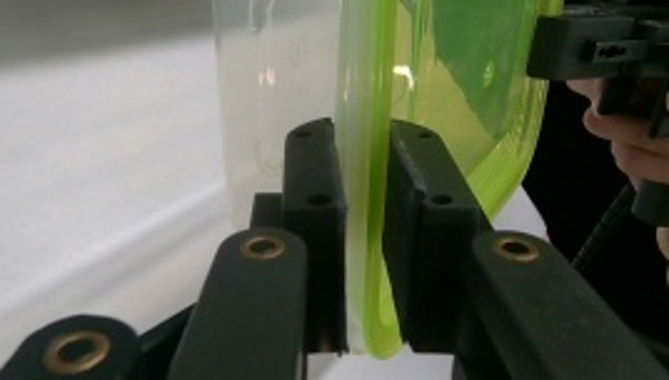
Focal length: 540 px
### is the container at (455, 18) further away than 8 cm from cam
[A] No
[B] Yes
B

### Would you say the spot at pixel (265, 281) lies more than 4.1 cm from where the camera is?
[A] No
[B] Yes
B

### Please report the distance between the lens and the spot at pixel (81, 208).
[A] 70.9 cm
[B] 39.2 cm
[C] 128.4 cm
[D] 21.6 cm
D

### Along the viewing direction, how far away is the spot at pixel (448, 168)?
[A] 16.6 cm
[B] 9.4 cm
B

### which one closer to camera, the spot at pixel (557, 311) or the spot at pixel (33, 211)?
[A] the spot at pixel (557, 311)
[B] the spot at pixel (33, 211)
A

